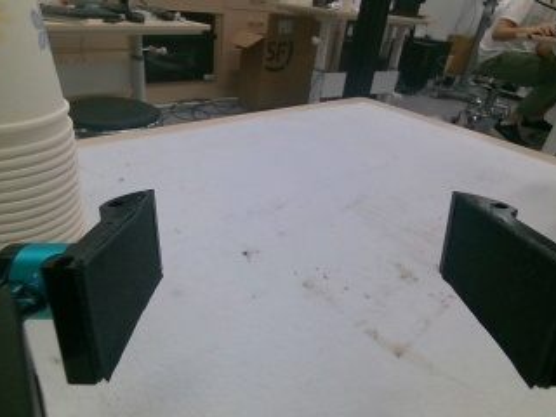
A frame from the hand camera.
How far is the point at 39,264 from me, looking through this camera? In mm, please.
73
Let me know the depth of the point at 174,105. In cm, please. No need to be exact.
272
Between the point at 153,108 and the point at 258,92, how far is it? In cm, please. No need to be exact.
153
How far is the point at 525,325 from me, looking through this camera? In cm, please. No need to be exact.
8
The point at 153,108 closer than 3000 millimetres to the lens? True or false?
True
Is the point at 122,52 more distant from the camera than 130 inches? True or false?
False
